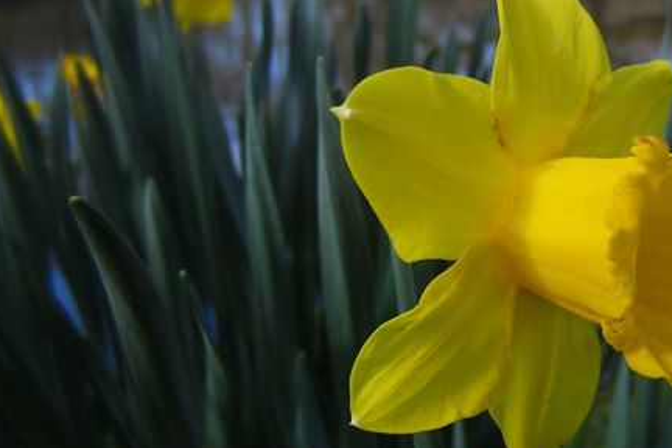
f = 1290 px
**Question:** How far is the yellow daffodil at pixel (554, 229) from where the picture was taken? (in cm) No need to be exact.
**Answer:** 23

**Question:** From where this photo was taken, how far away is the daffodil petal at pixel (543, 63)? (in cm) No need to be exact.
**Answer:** 24

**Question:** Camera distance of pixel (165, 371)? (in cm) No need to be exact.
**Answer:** 26

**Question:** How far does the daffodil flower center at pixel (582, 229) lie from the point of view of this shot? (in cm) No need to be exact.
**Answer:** 23

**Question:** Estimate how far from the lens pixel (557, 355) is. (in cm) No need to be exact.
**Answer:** 24

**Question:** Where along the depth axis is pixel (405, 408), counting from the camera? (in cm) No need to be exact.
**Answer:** 22

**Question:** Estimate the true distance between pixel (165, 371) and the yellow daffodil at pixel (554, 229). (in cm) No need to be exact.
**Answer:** 9

